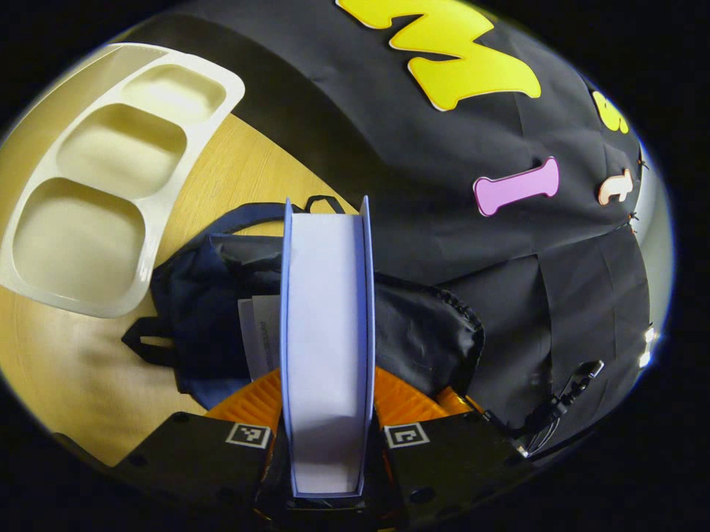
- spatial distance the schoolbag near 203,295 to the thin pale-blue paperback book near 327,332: 19 cm
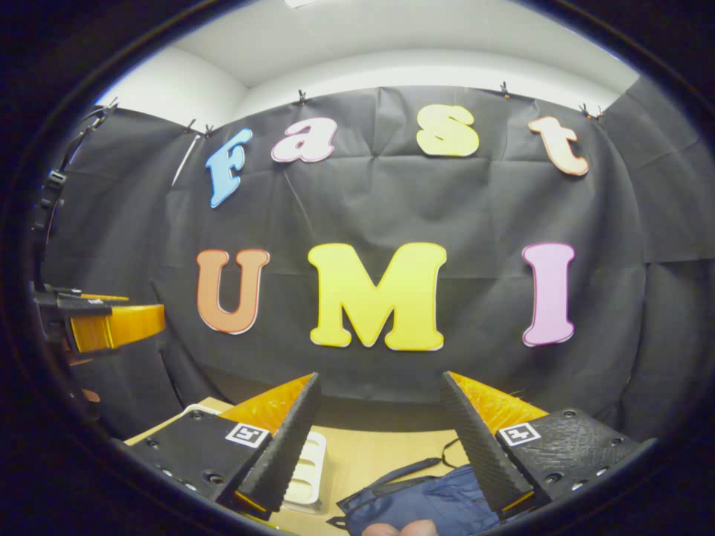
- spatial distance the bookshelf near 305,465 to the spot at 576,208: 99 cm
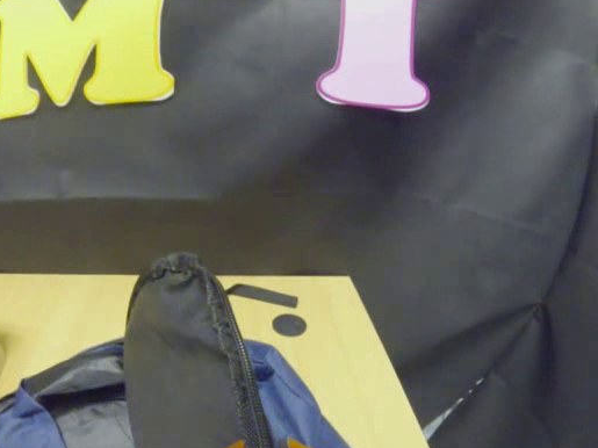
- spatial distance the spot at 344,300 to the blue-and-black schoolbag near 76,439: 53 cm
